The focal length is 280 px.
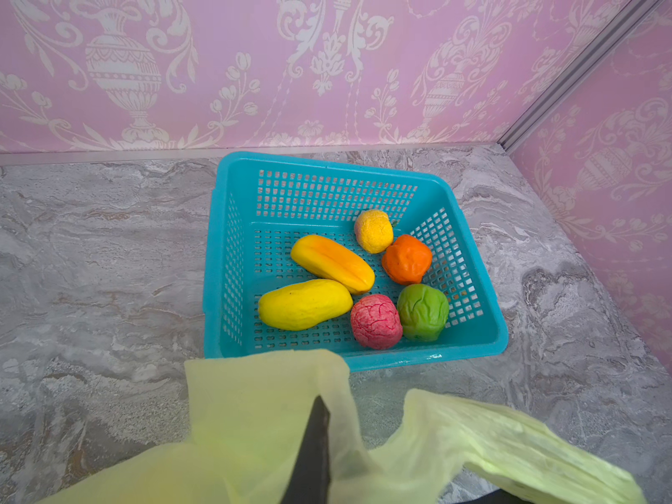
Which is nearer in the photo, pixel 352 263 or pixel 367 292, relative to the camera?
pixel 352 263

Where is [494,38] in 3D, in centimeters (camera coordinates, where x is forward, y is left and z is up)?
(51.5, -28.9, 36.6)

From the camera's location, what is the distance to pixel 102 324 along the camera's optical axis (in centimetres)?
32.6

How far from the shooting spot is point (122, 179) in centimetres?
41.2

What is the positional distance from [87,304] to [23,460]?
0.465 feet

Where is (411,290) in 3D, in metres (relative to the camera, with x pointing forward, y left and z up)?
(0.406, -0.107, -0.050)

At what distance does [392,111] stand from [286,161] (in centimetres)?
31.4

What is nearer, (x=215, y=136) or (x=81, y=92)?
(x=81, y=92)

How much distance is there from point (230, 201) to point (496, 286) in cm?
48.5

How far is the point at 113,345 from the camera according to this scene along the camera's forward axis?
1.050 ft

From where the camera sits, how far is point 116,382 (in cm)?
30.6

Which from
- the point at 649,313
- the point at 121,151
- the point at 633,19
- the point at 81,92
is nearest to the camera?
the point at 81,92

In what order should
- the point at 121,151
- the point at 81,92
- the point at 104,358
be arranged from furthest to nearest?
the point at 121,151
the point at 81,92
the point at 104,358

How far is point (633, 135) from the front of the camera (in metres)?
0.60

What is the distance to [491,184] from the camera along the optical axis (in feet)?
2.24

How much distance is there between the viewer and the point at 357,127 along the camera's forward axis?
1.921 feet

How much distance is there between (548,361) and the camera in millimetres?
492

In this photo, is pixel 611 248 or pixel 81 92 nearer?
pixel 81 92

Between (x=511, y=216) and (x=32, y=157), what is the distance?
869mm

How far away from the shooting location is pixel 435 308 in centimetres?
38.9

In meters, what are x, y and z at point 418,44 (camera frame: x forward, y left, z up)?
(0.474, -0.140, 0.328)

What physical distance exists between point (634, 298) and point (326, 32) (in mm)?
814

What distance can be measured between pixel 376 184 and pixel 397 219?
0.09 m
